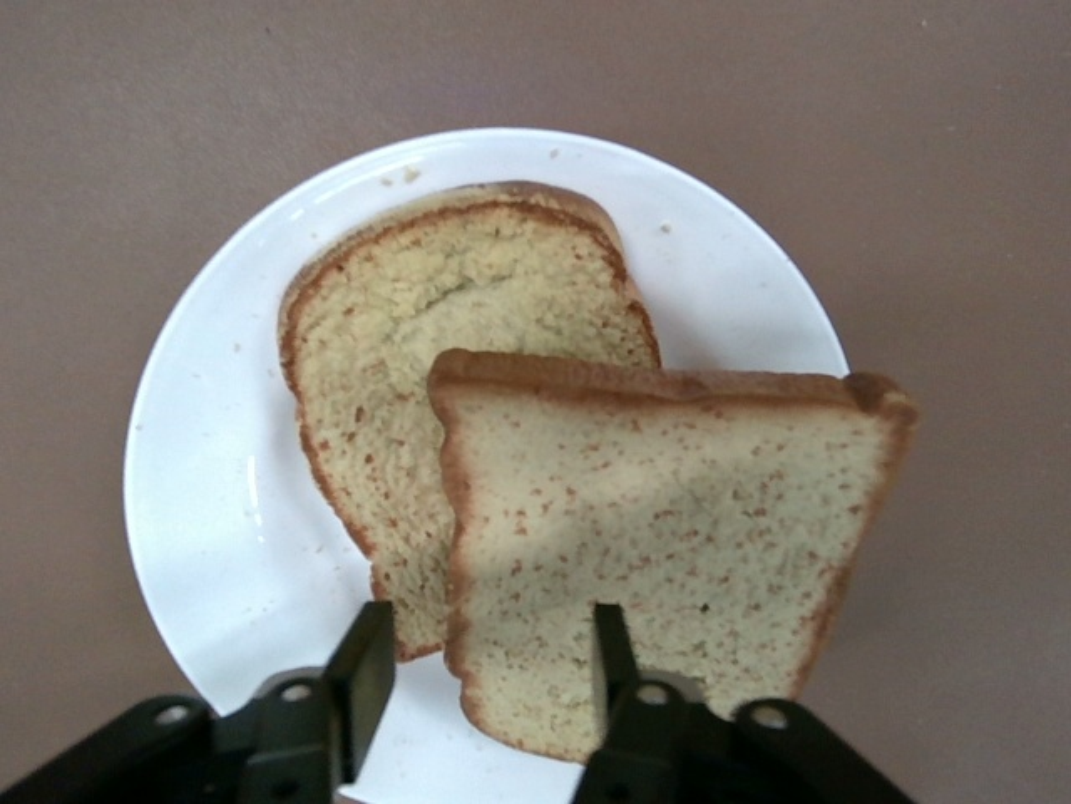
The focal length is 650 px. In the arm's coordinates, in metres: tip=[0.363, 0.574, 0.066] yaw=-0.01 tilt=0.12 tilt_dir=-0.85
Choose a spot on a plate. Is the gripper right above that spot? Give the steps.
Plate: at (201, 488)
Where the gripper would land: (495, 616)
Gap right in the image ≈ -0.085 m
Gap up in the image ≈ 0.030 m
Image right, in the arm's axes = (cos(yaw), sin(yaw)) = (cos(-0.01), sin(-0.01)) = (1.000, -0.010)
Image up, in the arm's axes = (-sin(yaw), cos(yaw)) = (0.010, 1.000)
Move = gap right · image right + gap up · image up = -0.085 · (1.000, -0.010) + 0.030 · (0.010, 1.000) = (-0.085, 0.031) m
Goal = tip + move = (0.363, 0.574) + (-0.085, 0.031) = (0.278, 0.605) m
Length of the move = √((-0.085)² + 0.031²) = 0.090 m
Lined up (within 0.02 m)? 0.090 ≥ 0.02, so no
